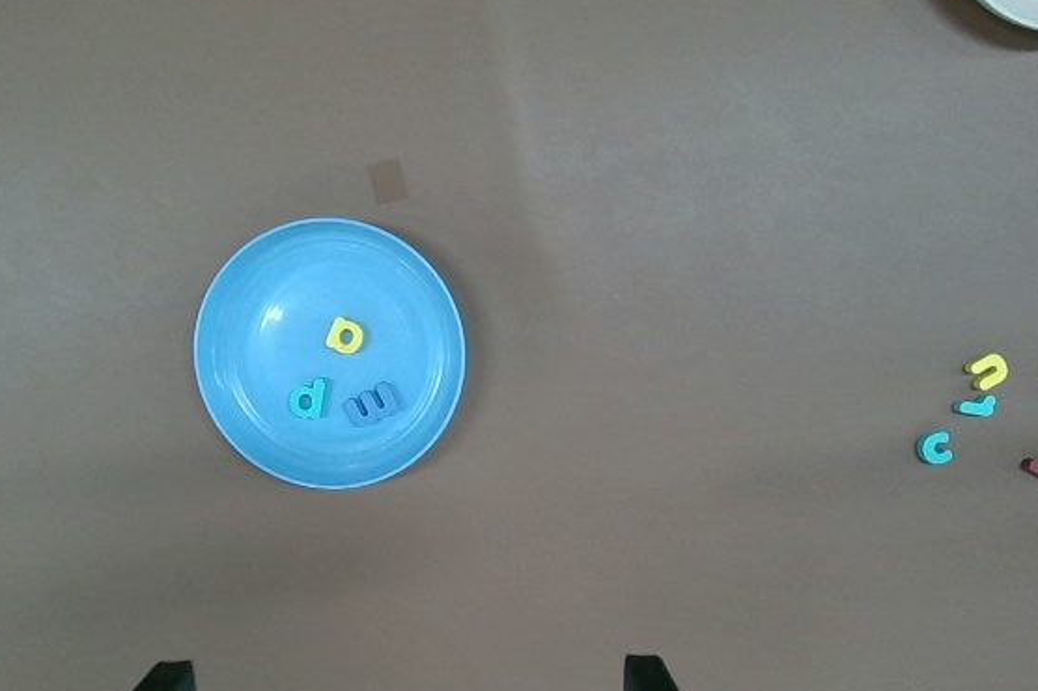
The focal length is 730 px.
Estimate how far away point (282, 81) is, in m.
0.52
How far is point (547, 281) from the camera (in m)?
0.54
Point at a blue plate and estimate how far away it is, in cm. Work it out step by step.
Pixel: (338, 432)
Endpoints: (329, 219), (329, 488)
Apparent span = 488 - 219 = 269 px
Real span ≈ 19.8 cm
Depth = focal length · real span / apparent span = 730 · 19.8 / 269 = 53.7 cm
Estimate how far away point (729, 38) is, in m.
0.51
